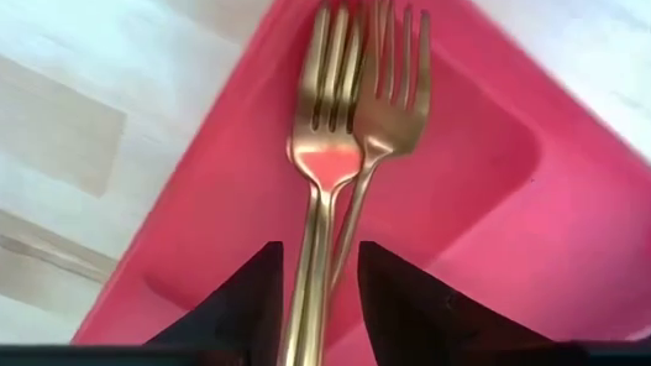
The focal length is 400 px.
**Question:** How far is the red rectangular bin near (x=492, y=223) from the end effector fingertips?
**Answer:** 4.0 in.

